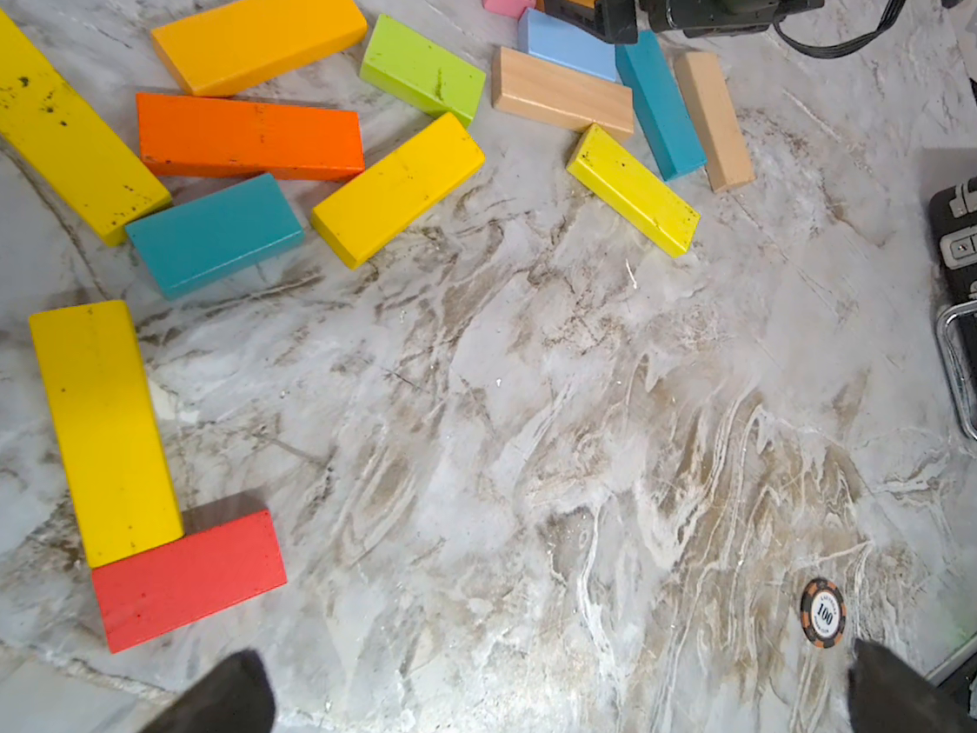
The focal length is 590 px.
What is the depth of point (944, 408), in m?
0.485
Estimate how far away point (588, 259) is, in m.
0.350
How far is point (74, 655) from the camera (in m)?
0.216
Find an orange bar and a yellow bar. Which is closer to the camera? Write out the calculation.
Orange bar: at (198, 137), depth ~ 25.4 cm
Yellow bar: at (604, 166), depth ~ 35.1 cm
Comparison: 25.4 < 35.1
Closer: orange bar
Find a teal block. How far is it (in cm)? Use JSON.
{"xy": [233, 228], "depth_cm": 25.3}
